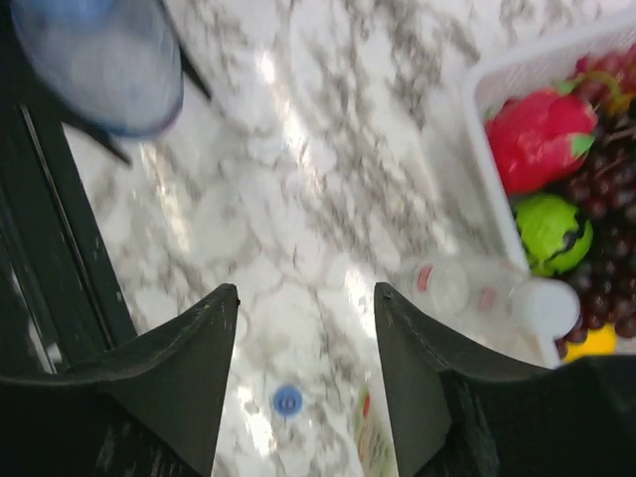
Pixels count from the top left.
which is further from the gripper's fingertips, the white cap seen at [544, 305] or the blue cap seen at [288, 397]? give the object's name.
blue cap

Compared with the blue cap seen at [288, 397], is the bottle seen at [475, 293] down or up in the picture?
up

Should the gripper move to the right or to the left in order to pull away from the bottle seen at [475, 293]?
left

To be at the bottle seen at [475, 293], must the blue cap seen at [288, 397] go farther from the camera or closer to it?
closer

